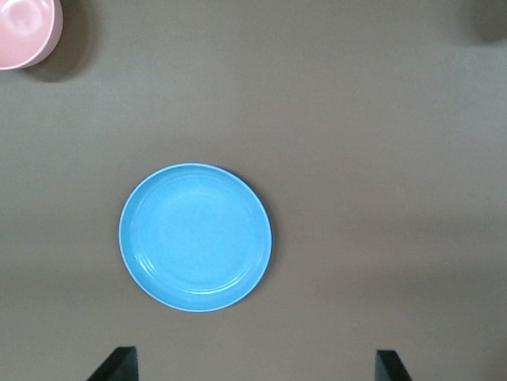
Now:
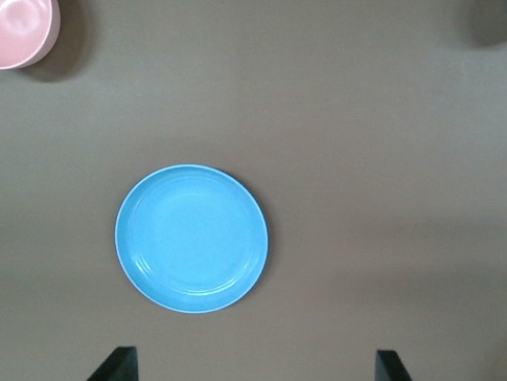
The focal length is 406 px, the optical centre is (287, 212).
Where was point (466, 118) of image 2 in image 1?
[470, 115]
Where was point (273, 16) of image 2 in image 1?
[275, 14]
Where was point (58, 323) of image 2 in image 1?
[62, 323]
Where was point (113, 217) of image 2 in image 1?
[116, 216]
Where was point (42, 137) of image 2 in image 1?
[45, 137]
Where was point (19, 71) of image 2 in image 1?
[22, 71]
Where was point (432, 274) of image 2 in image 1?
[436, 272]
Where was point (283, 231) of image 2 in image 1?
[287, 230]
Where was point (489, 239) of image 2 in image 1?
[493, 236]
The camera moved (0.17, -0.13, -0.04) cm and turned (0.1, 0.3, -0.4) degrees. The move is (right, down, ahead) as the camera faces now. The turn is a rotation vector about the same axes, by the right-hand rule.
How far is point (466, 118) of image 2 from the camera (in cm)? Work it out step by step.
In image 1: (470, 115)
Lens distortion: small
Without the rotation = (470, 115) rotated by (-0.1, -0.3, 0.4) degrees = (468, 117)
Shift in x = 468 - 466 = 2 px, too small to triangulate
Depth ≈ 51.6 cm
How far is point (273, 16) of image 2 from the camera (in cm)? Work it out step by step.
In image 1: (275, 14)
Lens distortion: small
Without the rotation = (275, 14) rotated by (-0.1, -0.3, 0.4) degrees = (274, 15)
Shift in x = 274 - 273 = 1 px, too small to triangulate
Depth ≈ 49.4 cm
